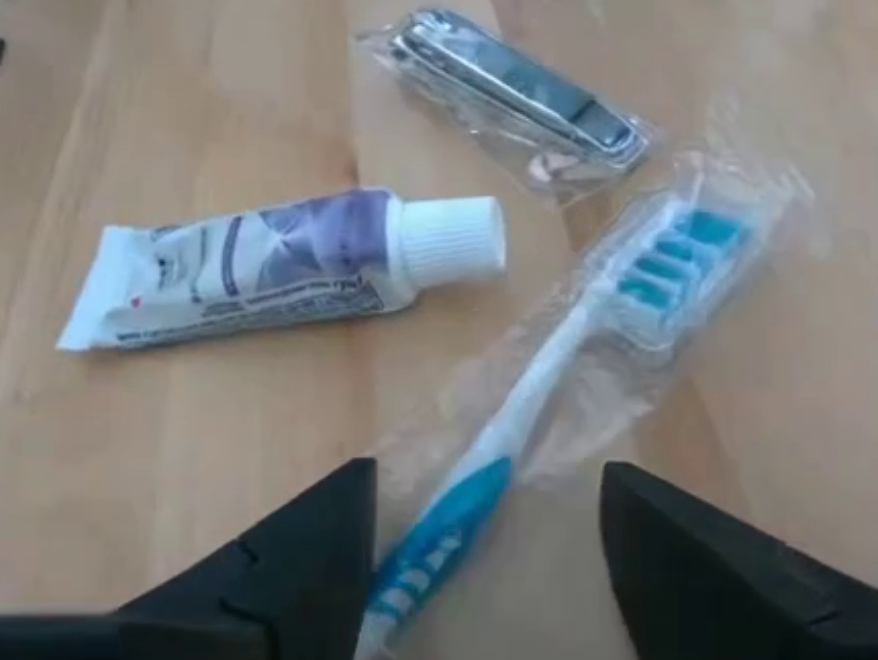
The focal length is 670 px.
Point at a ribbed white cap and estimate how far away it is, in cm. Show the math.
Pixel: (452, 227)
Edges: (400, 246), (504, 237)
Size in pixels = sqrt((504 - 400)^2 + (246 - 237)^2) = 104 px
Physical size ≈ 2.0 cm
Distance from the camera = focal length * physical size / size in pixels = 670 * 2.0 / 104 = 12.9 cm
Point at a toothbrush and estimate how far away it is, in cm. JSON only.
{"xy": [660, 278], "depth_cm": 11.9}
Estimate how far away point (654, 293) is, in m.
0.118
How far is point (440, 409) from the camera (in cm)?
12.7
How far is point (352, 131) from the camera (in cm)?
17.8
